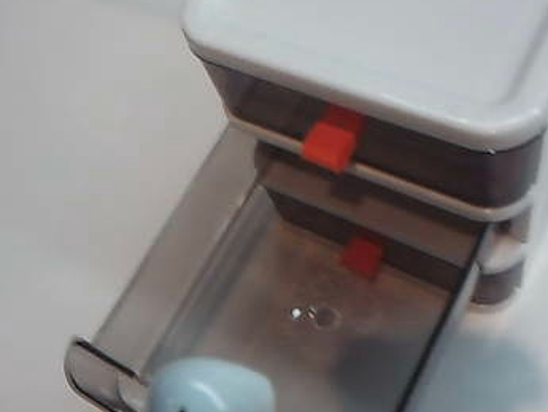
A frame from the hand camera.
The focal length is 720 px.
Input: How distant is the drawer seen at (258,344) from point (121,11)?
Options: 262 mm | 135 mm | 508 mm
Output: 262 mm
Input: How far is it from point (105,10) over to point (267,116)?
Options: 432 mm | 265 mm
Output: 265 mm
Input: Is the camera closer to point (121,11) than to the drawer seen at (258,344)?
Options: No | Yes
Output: No
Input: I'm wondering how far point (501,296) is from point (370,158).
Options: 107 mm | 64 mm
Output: 107 mm
